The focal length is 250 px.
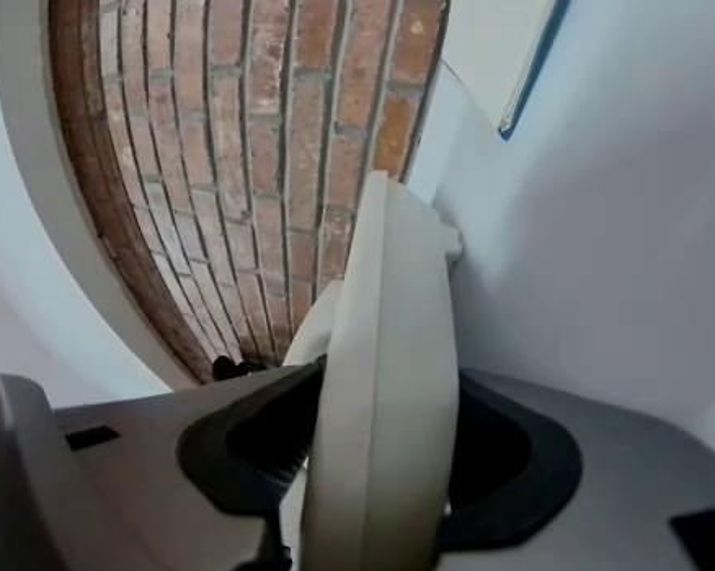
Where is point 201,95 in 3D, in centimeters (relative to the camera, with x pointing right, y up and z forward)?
(-22.6, 25.6, 25.3)

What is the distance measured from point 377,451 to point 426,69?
1.127 feet

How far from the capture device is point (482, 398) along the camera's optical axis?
0.07m

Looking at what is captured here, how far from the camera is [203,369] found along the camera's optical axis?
102.3cm

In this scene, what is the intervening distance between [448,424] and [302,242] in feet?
1.31

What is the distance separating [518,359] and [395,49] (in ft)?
1.06

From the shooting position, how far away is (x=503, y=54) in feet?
0.26

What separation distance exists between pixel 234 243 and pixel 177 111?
253 millimetres

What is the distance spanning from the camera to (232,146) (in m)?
0.31

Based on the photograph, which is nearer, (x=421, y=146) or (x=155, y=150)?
(x=421, y=146)

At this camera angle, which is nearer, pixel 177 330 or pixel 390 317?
pixel 390 317

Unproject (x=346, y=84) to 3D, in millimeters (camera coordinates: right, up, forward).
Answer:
(-16, 243, 240)

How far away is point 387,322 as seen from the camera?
0.279ft

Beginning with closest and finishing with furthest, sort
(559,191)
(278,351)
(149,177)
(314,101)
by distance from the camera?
(559,191), (314,101), (149,177), (278,351)

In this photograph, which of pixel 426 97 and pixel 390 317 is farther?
pixel 426 97

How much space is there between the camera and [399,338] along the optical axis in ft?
0.27

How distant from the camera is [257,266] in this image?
0.49 metres

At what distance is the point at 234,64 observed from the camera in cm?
22.4

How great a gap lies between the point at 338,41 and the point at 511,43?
23.4 centimetres

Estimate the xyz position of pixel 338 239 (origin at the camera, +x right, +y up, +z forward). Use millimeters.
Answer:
(-33, 80, 419)

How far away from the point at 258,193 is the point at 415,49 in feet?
1.00

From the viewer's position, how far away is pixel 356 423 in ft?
0.23

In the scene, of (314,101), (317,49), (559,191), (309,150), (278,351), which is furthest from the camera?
(278,351)
